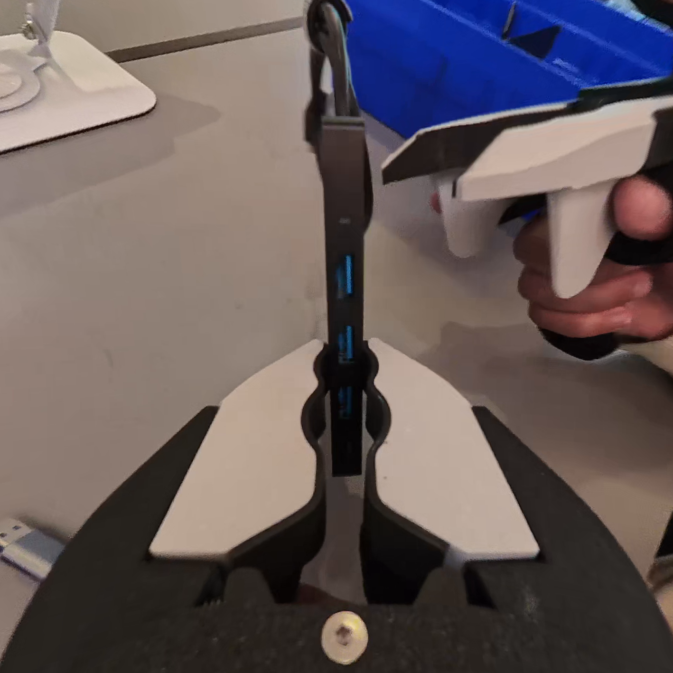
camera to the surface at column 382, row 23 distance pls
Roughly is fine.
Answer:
Roughly 0.35 m from the viewpoint.
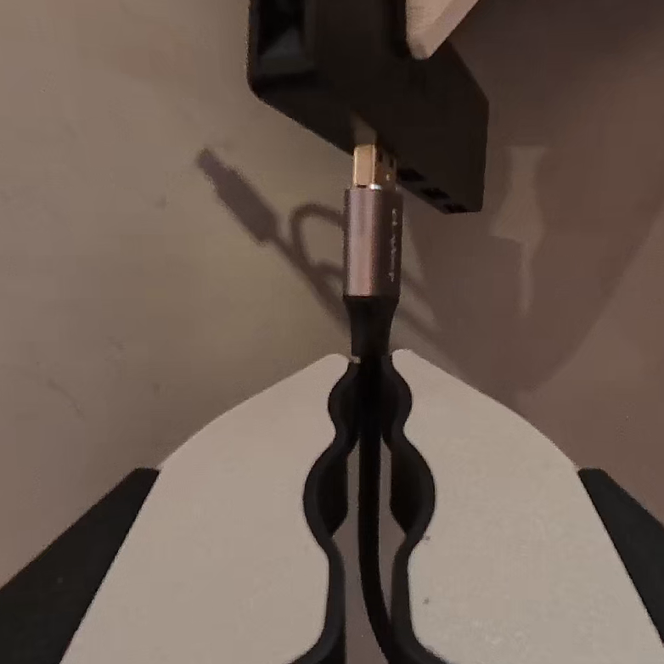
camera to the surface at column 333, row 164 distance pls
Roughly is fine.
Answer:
Roughly 0.26 m from the viewpoint.
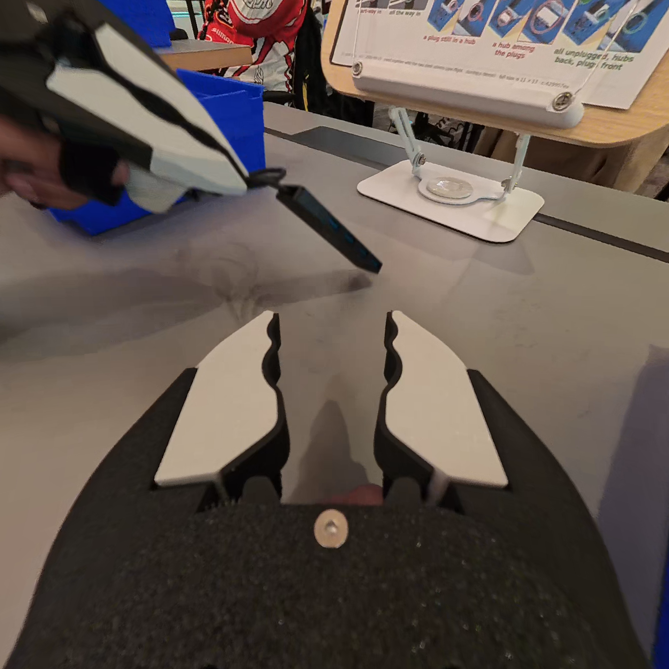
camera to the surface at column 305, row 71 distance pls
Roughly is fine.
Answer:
Roughly 1.18 m from the viewpoint.
